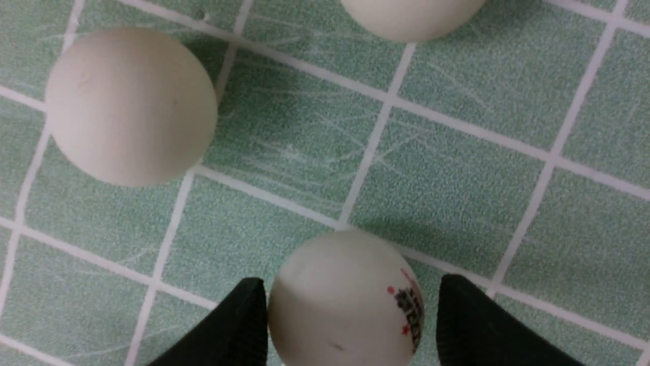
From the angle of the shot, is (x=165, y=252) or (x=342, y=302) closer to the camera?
(x=342, y=302)

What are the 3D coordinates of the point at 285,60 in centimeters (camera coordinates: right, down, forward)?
(-1.4, -3.8, 13.4)

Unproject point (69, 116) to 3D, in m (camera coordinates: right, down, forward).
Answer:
(-0.060, -0.017, 0.104)

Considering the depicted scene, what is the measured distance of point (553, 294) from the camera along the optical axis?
5.31 inches

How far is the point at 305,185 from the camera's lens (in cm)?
13.8

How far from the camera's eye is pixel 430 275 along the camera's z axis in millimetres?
138

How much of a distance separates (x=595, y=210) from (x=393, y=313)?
70 mm

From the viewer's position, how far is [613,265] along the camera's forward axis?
0.132 meters

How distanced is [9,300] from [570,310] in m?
0.178

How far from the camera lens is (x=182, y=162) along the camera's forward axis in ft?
0.381

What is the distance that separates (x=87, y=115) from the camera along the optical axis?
0.103 metres

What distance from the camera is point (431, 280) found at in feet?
0.453

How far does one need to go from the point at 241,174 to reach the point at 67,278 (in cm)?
6.8

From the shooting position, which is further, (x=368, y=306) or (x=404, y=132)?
(x=404, y=132)

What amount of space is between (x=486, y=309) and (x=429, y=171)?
50 mm

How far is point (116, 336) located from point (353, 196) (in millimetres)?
90

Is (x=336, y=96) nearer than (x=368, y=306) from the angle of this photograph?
No

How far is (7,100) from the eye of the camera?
5.69 inches

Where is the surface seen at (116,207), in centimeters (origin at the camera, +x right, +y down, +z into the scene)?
(-6.8, 0.5, 14.5)

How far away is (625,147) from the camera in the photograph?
0.128m

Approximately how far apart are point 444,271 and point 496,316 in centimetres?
4.5
